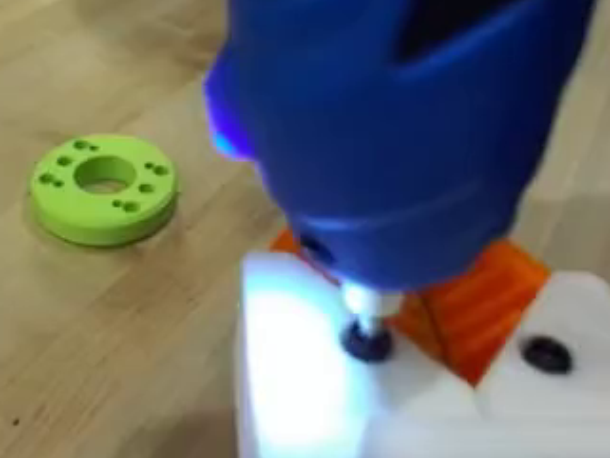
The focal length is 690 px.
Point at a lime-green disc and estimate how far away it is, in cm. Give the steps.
Pixel: (105, 179)
Endpoints: (31, 190), (175, 190)
Span in pixels = 175 - 31 = 144 px
Real span ≈ 8.5 cm
Distance from the camera = focal length · real span / span in pixels = 690 · 8.5 / 144 = 40.7 cm
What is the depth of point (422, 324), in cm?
12.5
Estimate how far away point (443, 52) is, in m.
0.096
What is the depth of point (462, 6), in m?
0.093
